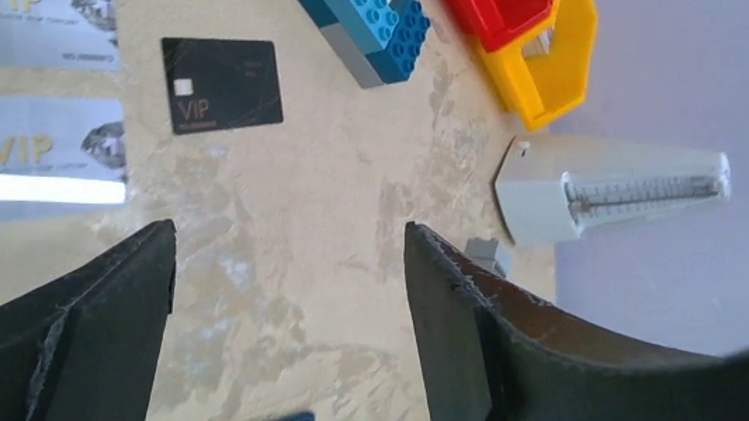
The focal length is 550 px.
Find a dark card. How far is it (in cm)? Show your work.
Position in the image: (219, 80)
Endpoints: (217, 39), (228, 128)
Apparent size = sqrt((228 - 217)^2 + (128 - 39)^2) = 90 px
Physical size ≈ 5.3 cm
Depth = focal length * physical size / apparent size = 550 * 5.3 / 90 = 32.4 cm
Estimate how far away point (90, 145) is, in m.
0.261
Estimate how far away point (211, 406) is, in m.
0.300
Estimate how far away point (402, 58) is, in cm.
39.5
